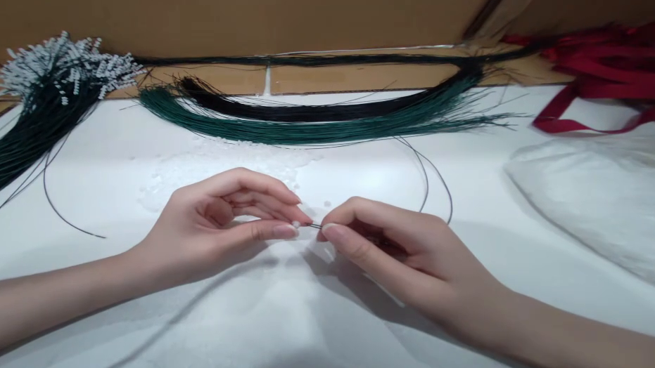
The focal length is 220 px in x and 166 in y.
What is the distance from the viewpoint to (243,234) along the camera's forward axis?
13.6 cm

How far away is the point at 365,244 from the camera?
0.146 meters

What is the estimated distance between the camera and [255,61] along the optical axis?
1.216ft

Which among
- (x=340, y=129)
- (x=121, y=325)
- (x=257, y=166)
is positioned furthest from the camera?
(x=340, y=129)

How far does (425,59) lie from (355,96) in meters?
0.174

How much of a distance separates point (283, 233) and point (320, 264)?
6.2 centimetres

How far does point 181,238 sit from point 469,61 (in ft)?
1.680

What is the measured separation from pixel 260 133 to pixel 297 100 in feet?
0.348

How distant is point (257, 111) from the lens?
28.3 centimetres

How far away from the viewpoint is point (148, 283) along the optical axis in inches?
4.46

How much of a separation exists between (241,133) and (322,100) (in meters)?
0.143

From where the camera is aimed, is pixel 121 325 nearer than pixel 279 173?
Yes

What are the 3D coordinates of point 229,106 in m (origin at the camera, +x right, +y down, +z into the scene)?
(-0.135, -0.146, 0.279)

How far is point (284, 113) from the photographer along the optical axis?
0.938 feet

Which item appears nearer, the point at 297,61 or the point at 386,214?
the point at 386,214

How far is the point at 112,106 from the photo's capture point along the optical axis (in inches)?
10.20

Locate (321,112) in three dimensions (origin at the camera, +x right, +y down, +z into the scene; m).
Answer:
(-0.009, -0.124, 0.291)

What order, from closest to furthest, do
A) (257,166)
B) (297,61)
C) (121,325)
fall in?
(121,325) < (257,166) < (297,61)

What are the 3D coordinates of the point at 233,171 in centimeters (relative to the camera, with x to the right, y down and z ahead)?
(-5.7, -1.0, 12.7)

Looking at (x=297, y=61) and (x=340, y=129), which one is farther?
(x=297, y=61)

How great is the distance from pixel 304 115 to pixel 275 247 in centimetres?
21.6

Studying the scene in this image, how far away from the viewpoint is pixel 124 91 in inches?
10.93

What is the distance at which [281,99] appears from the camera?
308 millimetres
